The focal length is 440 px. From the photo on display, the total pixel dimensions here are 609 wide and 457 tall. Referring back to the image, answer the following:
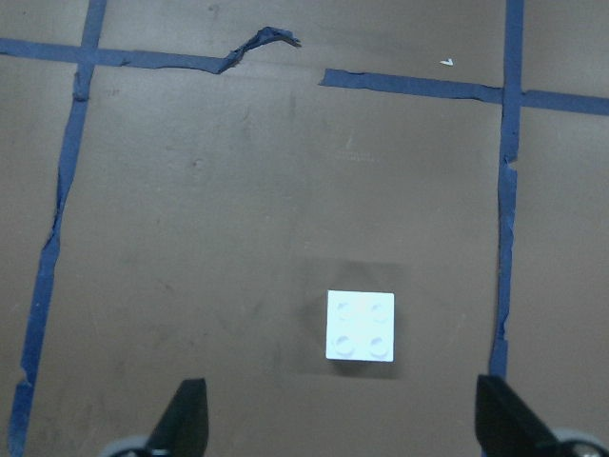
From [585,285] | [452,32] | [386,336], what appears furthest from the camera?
[452,32]

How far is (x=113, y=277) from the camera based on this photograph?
0.769ft

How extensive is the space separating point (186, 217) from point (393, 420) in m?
0.150

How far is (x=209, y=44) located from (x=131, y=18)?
4.9 cm

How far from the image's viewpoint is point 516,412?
0.120 meters

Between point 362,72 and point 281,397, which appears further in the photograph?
point 362,72

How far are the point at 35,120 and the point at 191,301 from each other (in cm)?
13.6

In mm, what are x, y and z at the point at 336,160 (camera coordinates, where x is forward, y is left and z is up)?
(241, -16, 37)

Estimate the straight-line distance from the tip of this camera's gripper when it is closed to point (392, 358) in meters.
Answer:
0.055

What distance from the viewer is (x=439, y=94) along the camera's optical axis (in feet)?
0.801

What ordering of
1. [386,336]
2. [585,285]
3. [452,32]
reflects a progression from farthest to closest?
1. [452,32]
2. [585,285]
3. [386,336]

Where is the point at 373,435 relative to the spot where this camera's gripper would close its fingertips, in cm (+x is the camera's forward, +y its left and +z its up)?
(6.0, -2.2, -4.5)

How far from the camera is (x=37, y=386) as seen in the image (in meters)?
0.227

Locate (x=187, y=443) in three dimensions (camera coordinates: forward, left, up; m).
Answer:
(0.122, 0.033, -0.059)

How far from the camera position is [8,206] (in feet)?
0.791

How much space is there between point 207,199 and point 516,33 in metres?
0.195

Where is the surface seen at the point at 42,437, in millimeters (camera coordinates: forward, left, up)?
(224, 135, -106)

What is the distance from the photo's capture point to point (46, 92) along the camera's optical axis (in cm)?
25.0

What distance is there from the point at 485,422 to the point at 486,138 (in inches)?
6.12

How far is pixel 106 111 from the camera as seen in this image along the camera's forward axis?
0.247 meters

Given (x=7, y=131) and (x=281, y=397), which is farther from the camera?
(x=7, y=131)

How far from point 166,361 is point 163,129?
0.124 meters

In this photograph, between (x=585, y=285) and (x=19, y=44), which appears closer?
(x=585, y=285)

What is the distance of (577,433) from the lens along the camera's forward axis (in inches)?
8.59

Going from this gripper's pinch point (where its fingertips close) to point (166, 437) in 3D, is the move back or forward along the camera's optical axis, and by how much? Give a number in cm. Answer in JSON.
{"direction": "back", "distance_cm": 4.9}

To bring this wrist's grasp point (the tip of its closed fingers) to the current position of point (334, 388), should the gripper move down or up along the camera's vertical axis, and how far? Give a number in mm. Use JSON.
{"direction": "down", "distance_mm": 23}

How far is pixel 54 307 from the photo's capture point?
9.17 inches
